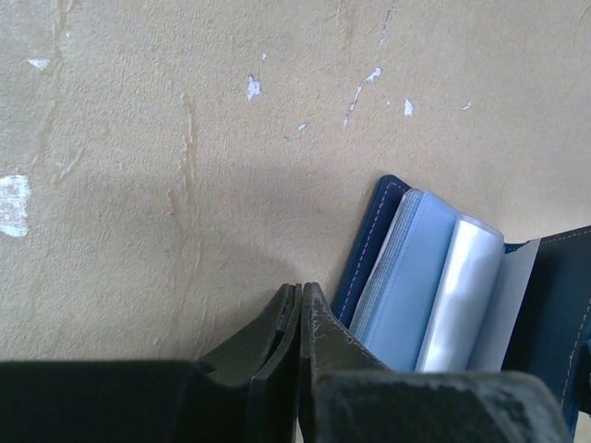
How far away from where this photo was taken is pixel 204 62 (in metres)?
0.137

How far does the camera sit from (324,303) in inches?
4.51

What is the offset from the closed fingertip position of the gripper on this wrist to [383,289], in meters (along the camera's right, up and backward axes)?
(0.033, -0.001, -0.009)

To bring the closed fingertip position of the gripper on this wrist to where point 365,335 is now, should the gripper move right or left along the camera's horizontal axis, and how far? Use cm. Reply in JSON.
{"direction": "right", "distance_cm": 2.5}

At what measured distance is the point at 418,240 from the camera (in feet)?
0.530

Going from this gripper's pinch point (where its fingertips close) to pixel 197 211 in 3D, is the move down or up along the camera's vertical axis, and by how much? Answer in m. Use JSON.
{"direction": "up", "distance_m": 0.030}

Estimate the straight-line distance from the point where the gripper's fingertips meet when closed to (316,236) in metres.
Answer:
0.023

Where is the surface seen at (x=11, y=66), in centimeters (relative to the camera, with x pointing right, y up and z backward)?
(-7.9, 4.3, -11.6)

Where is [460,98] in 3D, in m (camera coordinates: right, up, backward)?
(0.079, 0.059, -0.185)

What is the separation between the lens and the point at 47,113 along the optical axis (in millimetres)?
120

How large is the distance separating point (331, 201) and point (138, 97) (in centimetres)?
7.7

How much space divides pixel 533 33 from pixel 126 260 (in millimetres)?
228

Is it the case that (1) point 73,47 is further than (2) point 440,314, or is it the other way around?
(2) point 440,314

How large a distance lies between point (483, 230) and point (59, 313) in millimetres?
162

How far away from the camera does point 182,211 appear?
0.446 feet

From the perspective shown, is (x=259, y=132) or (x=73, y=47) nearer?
(x=73, y=47)

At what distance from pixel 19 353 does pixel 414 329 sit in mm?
137

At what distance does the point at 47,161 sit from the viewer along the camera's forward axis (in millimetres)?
120

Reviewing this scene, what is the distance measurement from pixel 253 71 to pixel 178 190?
0.050m

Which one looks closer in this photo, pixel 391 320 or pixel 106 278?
pixel 106 278

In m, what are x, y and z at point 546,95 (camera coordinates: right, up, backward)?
(0.140, 0.070, -0.212)

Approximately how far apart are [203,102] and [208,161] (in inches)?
0.79

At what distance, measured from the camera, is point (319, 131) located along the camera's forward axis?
6.13 inches

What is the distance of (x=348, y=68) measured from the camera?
160 millimetres

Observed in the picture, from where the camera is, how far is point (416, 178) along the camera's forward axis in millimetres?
176
